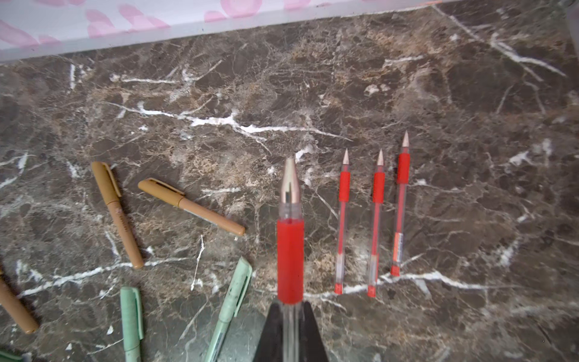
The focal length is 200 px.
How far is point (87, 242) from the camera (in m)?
0.25
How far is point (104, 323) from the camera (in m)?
0.23
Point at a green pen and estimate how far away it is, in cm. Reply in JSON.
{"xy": [242, 274], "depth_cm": 20.6}
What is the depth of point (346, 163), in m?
0.21
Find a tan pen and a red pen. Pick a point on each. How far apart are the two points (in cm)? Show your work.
Tan pen: pixel (103, 174), depth ≈ 24.8 cm
Red pen: pixel (405, 154), depth ≈ 20.8 cm
Gap across the image ≈ 34.6 cm
Depth gap = 24.8 − 20.8 = 4.0 cm
Straight-line distance = √(gap across the image² + depth gap²) = √(34.6² + 4.0²) = 34.8 cm
